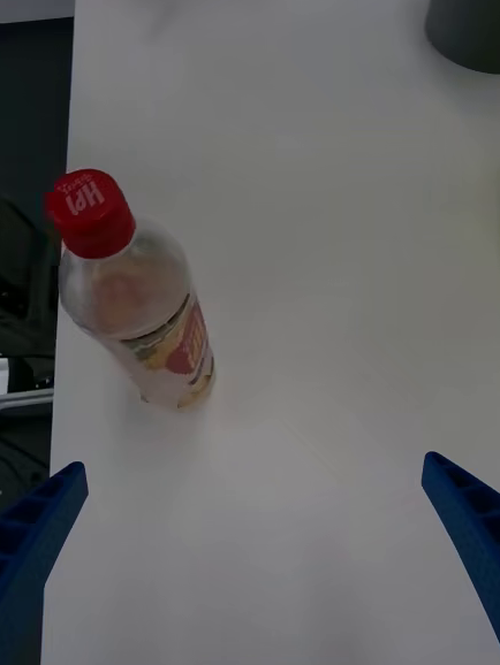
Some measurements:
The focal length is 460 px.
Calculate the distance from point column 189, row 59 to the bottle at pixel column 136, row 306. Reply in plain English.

It's about 17.2 inches.

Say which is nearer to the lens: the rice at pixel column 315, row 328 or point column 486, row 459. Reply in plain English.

I don't see the rice anywhere in the frame.

